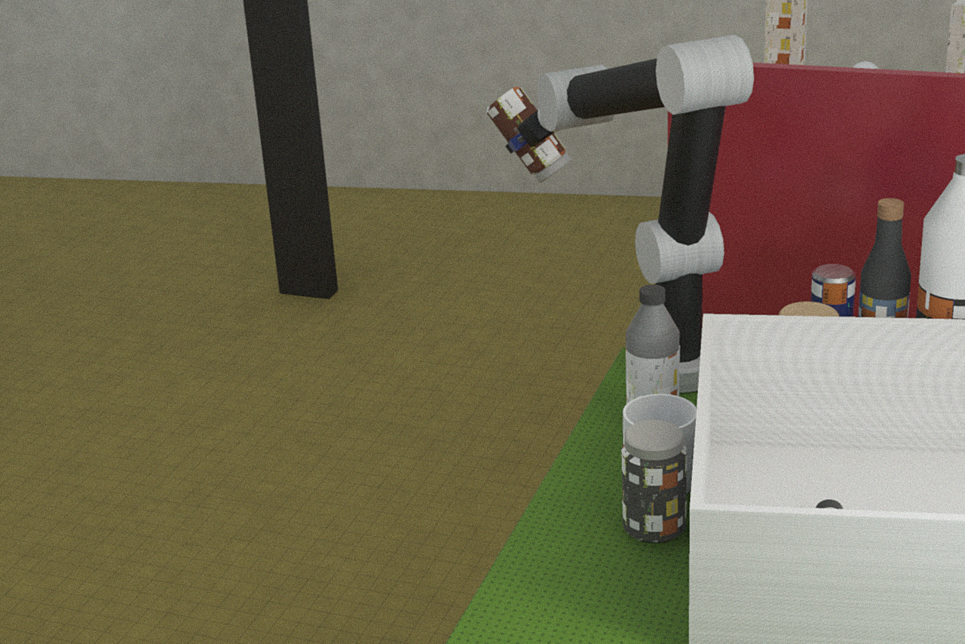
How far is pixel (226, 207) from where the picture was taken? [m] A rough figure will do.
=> Approximately 4.9 m
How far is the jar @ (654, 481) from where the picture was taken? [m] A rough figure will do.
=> Approximately 1.6 m
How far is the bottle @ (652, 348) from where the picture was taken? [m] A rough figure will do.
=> Approximately 1.8 m
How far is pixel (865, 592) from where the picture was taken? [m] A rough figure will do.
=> Approximately 1.4 m
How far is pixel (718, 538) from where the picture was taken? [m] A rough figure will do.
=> Approximately 1.4 m
